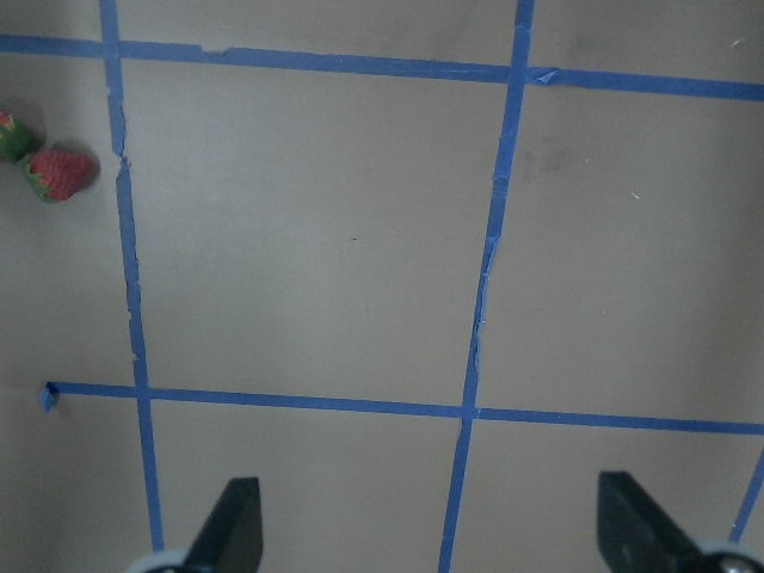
The scene depth at the strawberry near (56,173) is 33.6 centimeters.
Laterally, the strawberry near (56,173) lies away from the gripper tips by 21.3 centimeters to the left.
